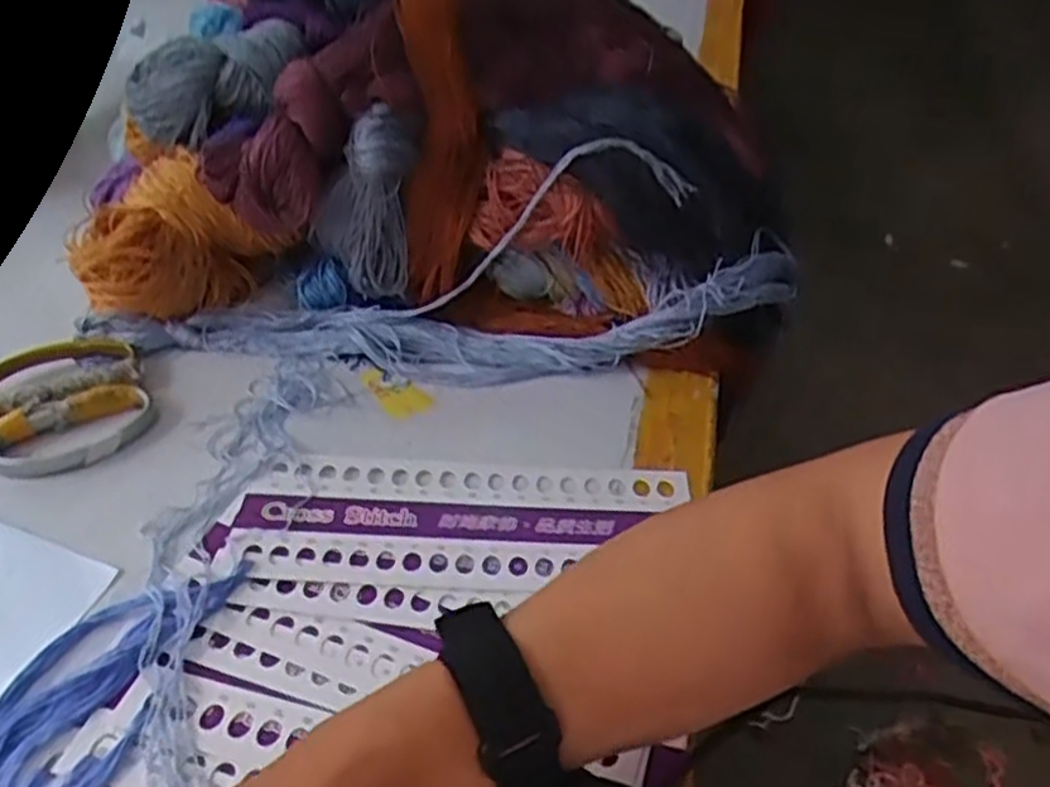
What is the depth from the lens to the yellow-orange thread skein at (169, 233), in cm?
55.8
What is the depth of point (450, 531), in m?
0.454
